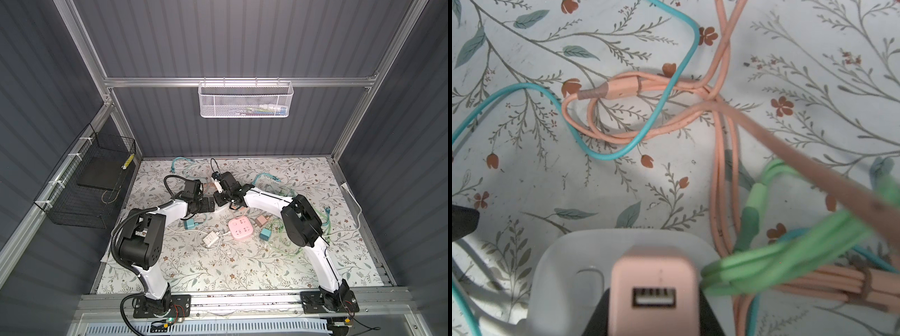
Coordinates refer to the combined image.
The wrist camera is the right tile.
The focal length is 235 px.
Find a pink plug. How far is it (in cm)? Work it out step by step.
Location: (655, 305)
Endpoints: (608, 314), (698, 314)
Apparent span = 698 - 608 = 90 px
Actual span ~ 2.5 cm
Distance from the camera = focal length * actual span / apparent span = 235 * 2.5 / 90 = 6.5 cm
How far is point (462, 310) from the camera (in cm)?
14.3
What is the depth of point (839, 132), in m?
0.151
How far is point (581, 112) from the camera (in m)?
0.172
